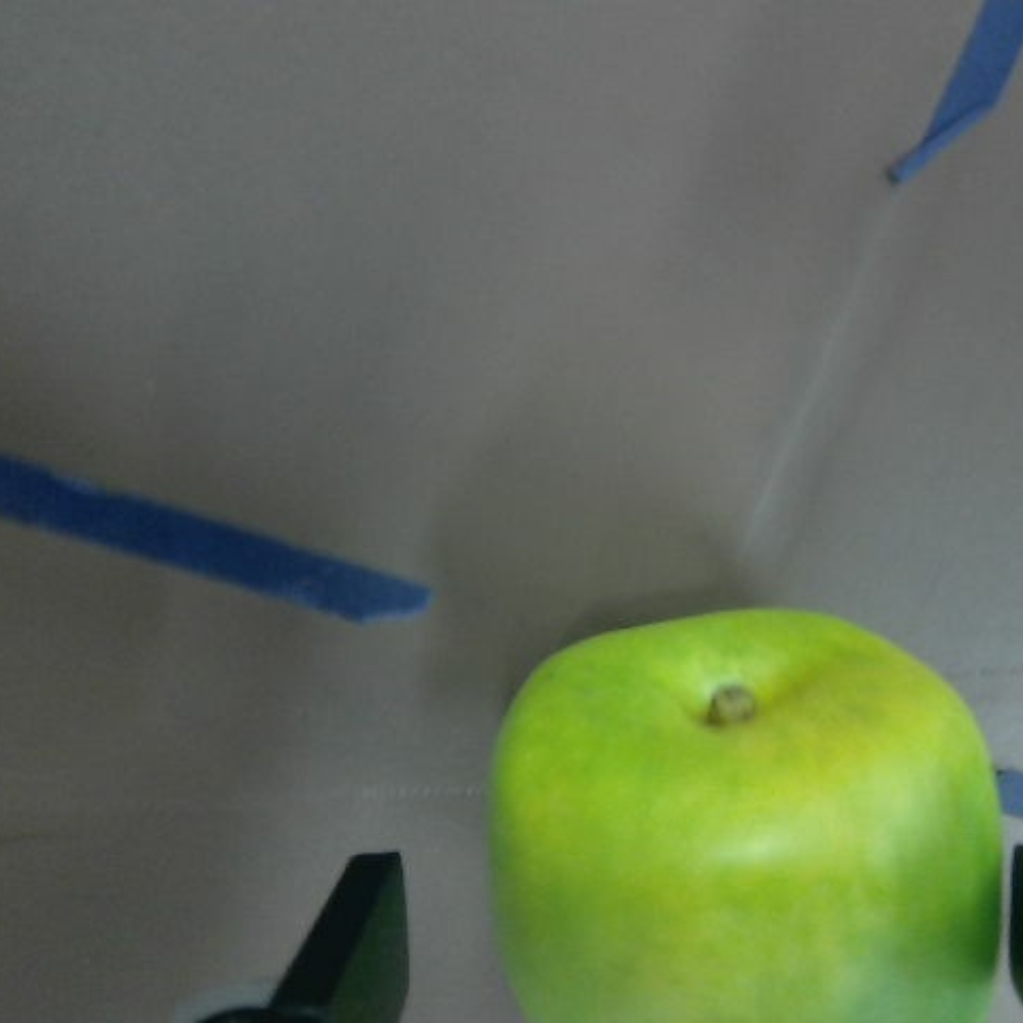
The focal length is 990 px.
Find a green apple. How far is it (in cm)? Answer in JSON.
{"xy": [749, 819], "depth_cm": 13.2}
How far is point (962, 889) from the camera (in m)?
0.137
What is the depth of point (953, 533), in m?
0.194
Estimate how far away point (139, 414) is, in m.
0.161
